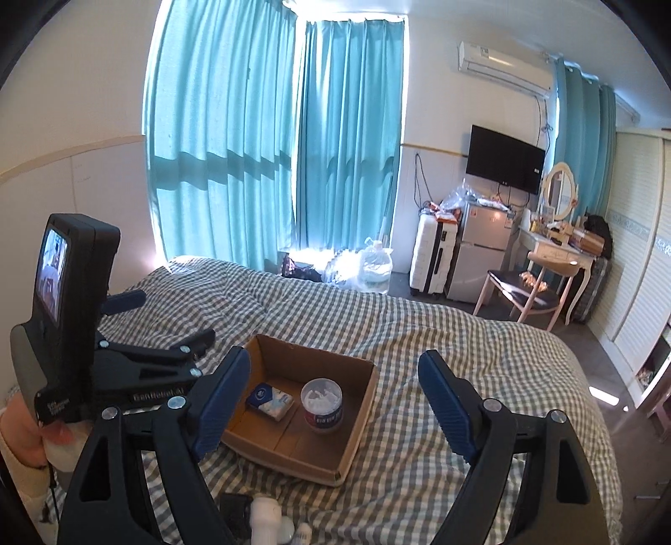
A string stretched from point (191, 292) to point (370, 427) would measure 54 centimeters.
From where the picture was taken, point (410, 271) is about 227 centimeters away.
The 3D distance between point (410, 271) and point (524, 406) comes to 197 centimeters.
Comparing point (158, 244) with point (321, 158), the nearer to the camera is point (158, 244).
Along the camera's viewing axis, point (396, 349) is 54 centimeters out.
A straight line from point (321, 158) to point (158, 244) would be 170 centimeters long.
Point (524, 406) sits 35 centimeters from the camera.
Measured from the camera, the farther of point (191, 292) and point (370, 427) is point (191, 292).
